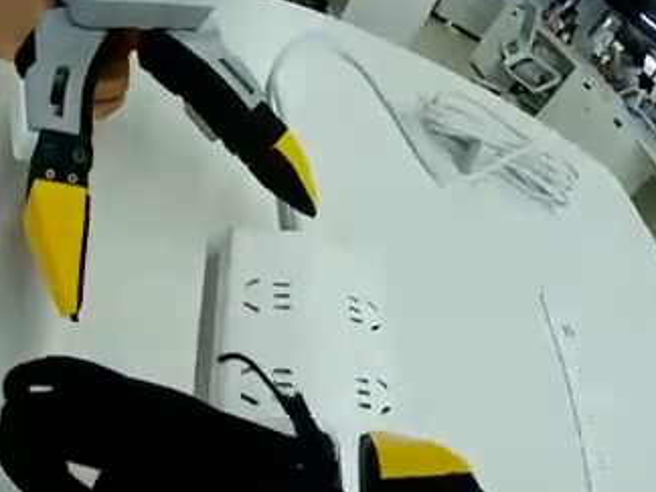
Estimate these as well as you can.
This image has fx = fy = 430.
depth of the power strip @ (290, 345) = 18.9 cm
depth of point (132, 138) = 26.4 cm
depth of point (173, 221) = 23.9 cm
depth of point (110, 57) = 18.8 cm
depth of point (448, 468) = 8.9 cm
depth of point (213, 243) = 24.3 cm
